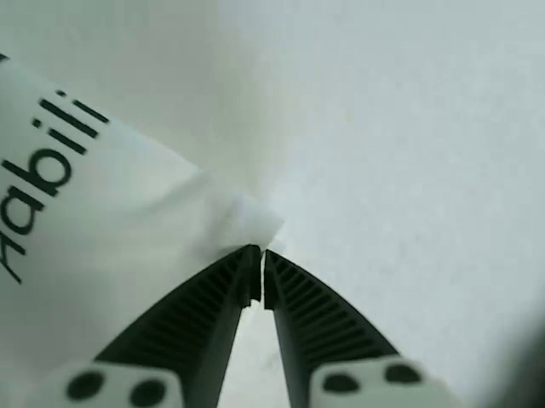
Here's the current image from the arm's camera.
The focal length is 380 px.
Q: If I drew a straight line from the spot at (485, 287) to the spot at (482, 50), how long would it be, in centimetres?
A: Approximately 9.2 cm.
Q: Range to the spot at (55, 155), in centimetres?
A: Roughly 13.9 cm.
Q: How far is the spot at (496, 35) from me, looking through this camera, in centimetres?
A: About 13.4 cm from the camera.
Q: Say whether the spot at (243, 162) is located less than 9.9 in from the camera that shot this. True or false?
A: true
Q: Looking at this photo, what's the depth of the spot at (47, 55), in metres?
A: It's roughly 0.131 m from the lens.
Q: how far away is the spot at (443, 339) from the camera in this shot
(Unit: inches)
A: Around 6.4 in.
